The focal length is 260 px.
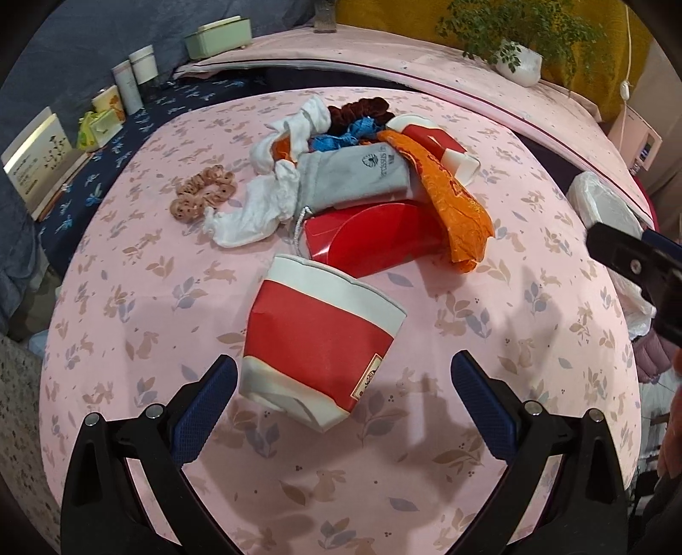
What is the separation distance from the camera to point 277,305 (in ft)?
0.460

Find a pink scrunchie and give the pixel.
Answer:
(200, 197)

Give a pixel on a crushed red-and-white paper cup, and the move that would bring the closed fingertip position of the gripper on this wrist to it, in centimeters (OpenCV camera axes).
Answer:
[318, 342], offset (-1.2, -0.1, 0.2)

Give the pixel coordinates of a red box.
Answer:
(375, 239)

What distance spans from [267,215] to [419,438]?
0.599 feet

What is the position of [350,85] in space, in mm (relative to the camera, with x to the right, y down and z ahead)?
(18, -402, 446)

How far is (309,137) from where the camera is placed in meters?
0.222

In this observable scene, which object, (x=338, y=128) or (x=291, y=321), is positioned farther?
(x=338, y=128)

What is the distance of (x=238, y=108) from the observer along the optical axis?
35.8cm

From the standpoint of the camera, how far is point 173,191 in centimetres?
24.6

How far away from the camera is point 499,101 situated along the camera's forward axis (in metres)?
0.334

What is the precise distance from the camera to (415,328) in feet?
0.555

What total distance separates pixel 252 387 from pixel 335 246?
0.101 metres

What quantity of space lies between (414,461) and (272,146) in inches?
10.25

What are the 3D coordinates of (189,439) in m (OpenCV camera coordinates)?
(-0.050, 0.053, 0.064)

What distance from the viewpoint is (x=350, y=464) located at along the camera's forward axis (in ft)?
0.411

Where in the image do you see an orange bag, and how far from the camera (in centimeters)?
(448,197), 14.9 centimeters

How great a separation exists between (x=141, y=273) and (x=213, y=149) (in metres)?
0.192

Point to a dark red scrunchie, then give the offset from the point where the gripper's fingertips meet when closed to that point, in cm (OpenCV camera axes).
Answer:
(362, 111), offset (2.2, -20.9, 10.6)

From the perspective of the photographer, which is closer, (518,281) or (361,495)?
(361,495)

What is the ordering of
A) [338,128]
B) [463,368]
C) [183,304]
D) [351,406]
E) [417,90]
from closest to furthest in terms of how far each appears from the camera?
[463,368] < [351,406] < [183,304] < [338,128] < [417,90]

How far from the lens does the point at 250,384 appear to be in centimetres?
11.3

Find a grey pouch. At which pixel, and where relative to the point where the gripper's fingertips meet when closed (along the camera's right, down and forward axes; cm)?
(354, 175), offset (0.9, -10.9, 5.3)
